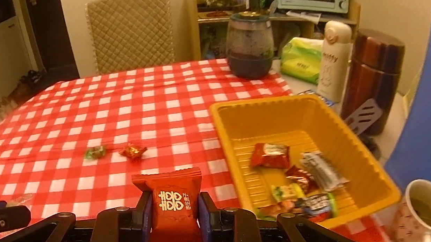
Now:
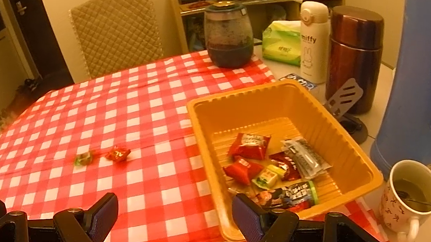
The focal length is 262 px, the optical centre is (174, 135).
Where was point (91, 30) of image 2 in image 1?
[105, 27]
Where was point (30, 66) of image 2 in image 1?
[35, 58]
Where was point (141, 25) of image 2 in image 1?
[156, 28]
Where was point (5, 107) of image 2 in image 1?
[6, 95]
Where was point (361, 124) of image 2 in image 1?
[375, 145]
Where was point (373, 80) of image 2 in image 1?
[388, 104]
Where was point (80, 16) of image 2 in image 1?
[96, 12]
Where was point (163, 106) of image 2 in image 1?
[180, 108]
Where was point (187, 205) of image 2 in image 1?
hidden
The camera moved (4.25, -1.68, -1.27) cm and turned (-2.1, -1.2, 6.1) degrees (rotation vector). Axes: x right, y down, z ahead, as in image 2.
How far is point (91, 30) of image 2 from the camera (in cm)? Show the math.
Same point in image 1: (105, 27)
Lens distortion: too large to triangulate
Depth ~ 120.8 cm
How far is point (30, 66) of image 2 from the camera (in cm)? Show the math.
Same point in image 1: (35, 58)
Lens distortion: too large to triangulate
Depth ~ 293.0 cm
